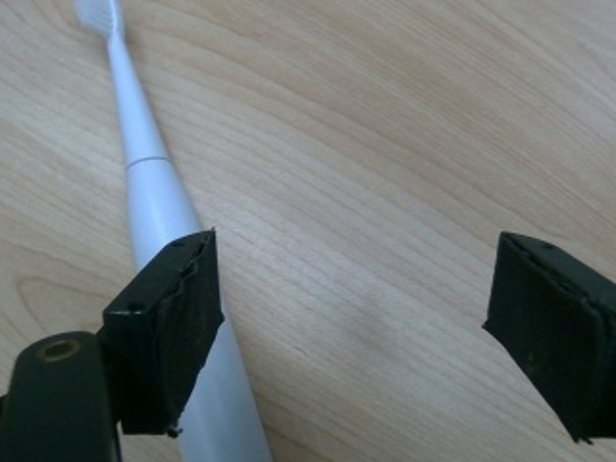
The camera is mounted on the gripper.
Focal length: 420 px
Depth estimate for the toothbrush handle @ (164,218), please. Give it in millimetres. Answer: 146 mm from the camera.
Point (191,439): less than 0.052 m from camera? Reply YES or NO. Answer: NO.
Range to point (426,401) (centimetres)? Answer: Approximately 14.9 cm.
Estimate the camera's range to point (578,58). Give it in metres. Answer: Estimated at 0.197 m.
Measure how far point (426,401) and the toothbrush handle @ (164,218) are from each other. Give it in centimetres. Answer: 11.3 cm
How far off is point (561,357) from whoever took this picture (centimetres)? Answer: Somewhere near 7.3 cm.
